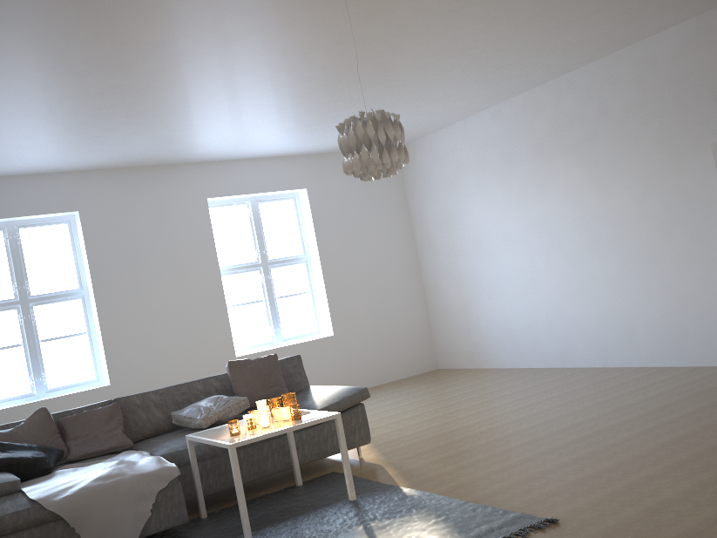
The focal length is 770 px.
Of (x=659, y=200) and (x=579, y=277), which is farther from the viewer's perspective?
(x=579, y=277)

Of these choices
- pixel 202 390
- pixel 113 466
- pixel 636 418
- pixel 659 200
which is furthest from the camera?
pixel 659 200

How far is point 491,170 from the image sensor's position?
8.23 metres

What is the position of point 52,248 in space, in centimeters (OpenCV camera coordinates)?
(-299, -20, 769)

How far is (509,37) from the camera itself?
565 centimetres

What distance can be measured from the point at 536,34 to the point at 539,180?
219cm

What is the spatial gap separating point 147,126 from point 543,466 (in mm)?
4144

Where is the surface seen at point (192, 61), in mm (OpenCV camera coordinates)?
(-1056, -1318, 4967)

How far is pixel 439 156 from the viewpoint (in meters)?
8.95

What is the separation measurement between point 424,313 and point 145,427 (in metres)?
4.79

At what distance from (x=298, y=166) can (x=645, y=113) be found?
12.9 ft

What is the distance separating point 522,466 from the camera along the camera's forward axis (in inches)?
173

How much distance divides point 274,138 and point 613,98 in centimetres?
324

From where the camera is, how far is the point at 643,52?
21.1ft

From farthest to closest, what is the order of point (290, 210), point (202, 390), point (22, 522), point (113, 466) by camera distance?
point (290, 210)
point (202, 390)
point (113, 466)
point (22, 522)

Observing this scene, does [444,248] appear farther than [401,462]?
Yes

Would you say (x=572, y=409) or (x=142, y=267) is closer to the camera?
(x=572, y=409)

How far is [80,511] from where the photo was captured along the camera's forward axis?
12.9ft

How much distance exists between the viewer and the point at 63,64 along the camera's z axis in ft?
15.1

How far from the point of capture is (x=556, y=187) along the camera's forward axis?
7483 mm

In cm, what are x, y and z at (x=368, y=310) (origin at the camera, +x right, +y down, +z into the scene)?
(12, 50, 914)

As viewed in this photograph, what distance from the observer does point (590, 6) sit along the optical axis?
17.3 feet

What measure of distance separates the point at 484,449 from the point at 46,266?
483 cm
